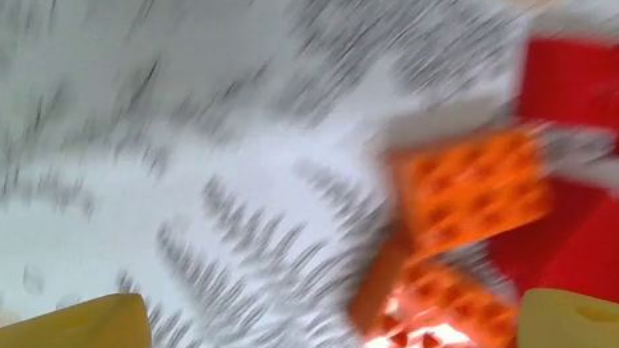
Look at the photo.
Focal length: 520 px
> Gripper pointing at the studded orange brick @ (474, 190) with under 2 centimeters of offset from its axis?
No
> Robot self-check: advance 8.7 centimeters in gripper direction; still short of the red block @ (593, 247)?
No
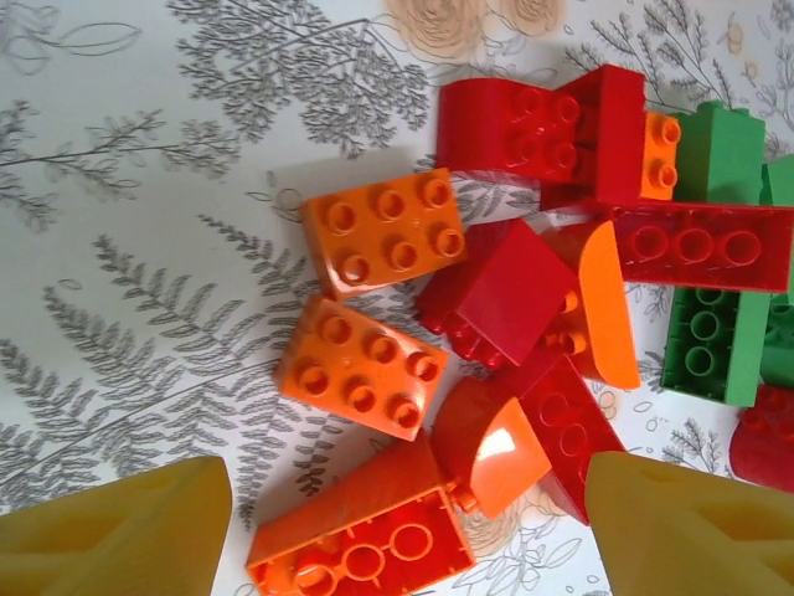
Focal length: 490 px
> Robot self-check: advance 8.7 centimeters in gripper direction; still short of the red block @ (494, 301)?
No
